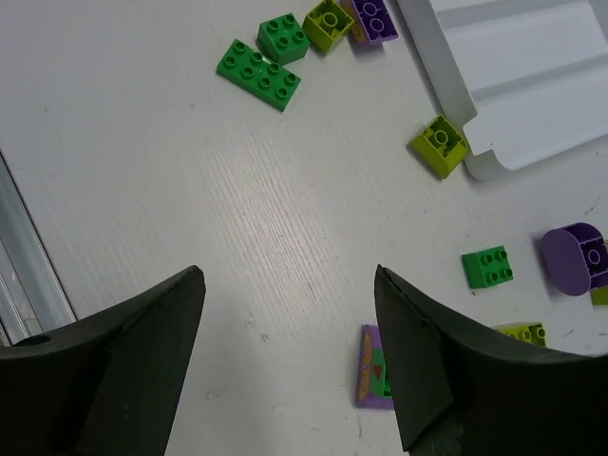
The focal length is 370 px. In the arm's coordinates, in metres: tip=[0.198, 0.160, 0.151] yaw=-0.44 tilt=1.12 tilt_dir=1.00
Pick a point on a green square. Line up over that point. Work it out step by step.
Green square: pixel (283, 43)
Where the gripper would land: (244, 293)
Offset right in the picture ≈ 0.019 m
Offset up in the picture ≈ 0.204 m
Picture right, in the arm's axes = (cos(yaw), sin(yaw)) = (cos(-0.44), sin(-0.44)) = (0.905, -0.426)
Picture up, in the arm's axes = (-sin(yaw), cos(yaw)) = (0.426, 0.905)
Move = offset right * picture right + offset up * picture up = 0.019 * (0.905, -0.426) + 0.204 * (0.426, 0.905) = (0.104, 0.177) m
New position = tip + move = (0.198, 0.160) + (0.104, 0.177) = (0.302, 0.337) m
Distance to move = sqrt(0.104^2 + 0.177^2) = 0.205 m
Lined up before the move (within 0.02 m)? 0.205 >= 0.02, so no
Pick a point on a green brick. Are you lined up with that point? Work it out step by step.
Green brick: pixel (243, 66)
Where the gripper would land: (244, 293)
Offset right in the picture ≈ -0.011 m
Offset up in the picture ≈ 0.184 m
Picture right, in the arm's axes = (cos(yaw), sin(yaw)) = (cos(-0.44), sin(-0.44)) = (0.905, -0.426)
Picture up, in the arm's axes = (-sin(yaw), cos(yaw)) = (0.426, 0.905)
Move = offset right * picture right + offset up * picture up = -0.011 * (0.905, -0.426) + 0.184 * (0.426, 0.905) = (0.068, 0.171) m
New position = tip + move = (0.198, 0.160) + (0.068, 0.171) = (0.266, 0.331) m
Distance to move = sqrt(0.068^2 + 0.171^2) = 0.184 m
Lined up (within 0.02 m)? 0.184 >= 0.02, so no
